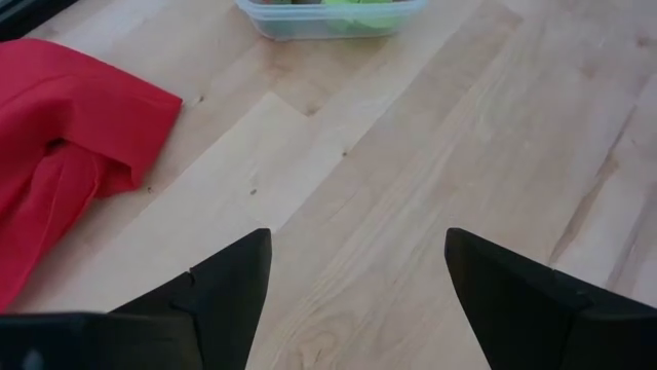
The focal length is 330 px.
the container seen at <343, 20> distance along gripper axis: 9 in
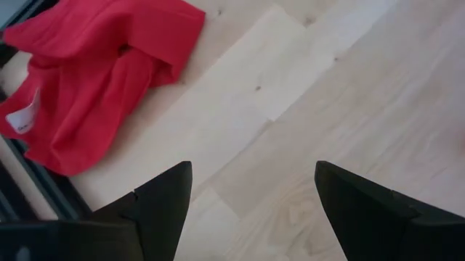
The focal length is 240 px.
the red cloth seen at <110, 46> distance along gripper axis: 6 in
